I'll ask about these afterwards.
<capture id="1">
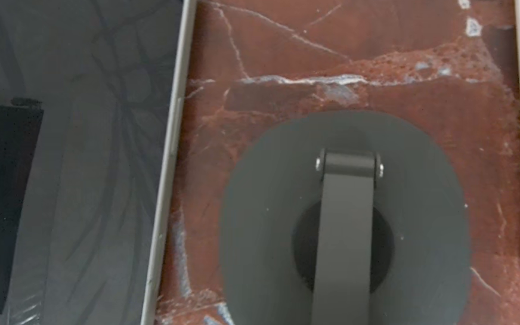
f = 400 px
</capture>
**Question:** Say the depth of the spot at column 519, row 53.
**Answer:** 116 millimeters.

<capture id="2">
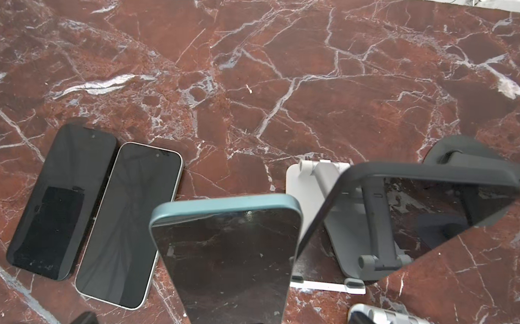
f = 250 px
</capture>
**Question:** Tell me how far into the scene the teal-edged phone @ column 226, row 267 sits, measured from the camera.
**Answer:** 133 millimeters.

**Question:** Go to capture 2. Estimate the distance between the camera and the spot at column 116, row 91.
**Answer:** 285 millimeters.

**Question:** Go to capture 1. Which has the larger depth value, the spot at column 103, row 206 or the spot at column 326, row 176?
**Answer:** The spot at column 103, row 206.

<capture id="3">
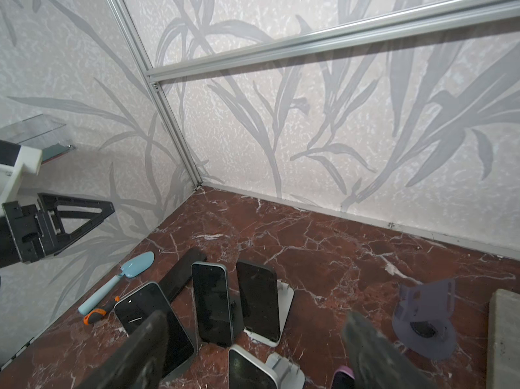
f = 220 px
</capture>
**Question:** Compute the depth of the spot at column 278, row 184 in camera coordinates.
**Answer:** 701 millimeters.

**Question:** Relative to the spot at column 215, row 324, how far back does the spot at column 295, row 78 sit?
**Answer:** 96 millimeters.

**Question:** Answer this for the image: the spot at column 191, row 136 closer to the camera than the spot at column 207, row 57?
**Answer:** No.

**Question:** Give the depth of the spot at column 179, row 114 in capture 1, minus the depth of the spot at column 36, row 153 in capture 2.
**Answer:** -115 millimeters.

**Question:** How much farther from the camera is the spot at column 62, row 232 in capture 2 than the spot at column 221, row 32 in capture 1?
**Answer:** 80 millimeters.

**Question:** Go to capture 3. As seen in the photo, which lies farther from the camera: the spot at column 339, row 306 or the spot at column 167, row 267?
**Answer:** The spot at column 167, row 267.

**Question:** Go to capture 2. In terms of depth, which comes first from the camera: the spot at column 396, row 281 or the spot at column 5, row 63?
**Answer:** The spot at column 396, row 281.

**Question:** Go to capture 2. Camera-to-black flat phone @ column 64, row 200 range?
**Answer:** 231 millimeters.

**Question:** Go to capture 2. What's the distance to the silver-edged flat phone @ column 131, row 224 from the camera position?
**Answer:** 231 millimeters.

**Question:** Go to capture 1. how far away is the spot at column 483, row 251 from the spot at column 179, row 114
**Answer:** 108 millimeters.

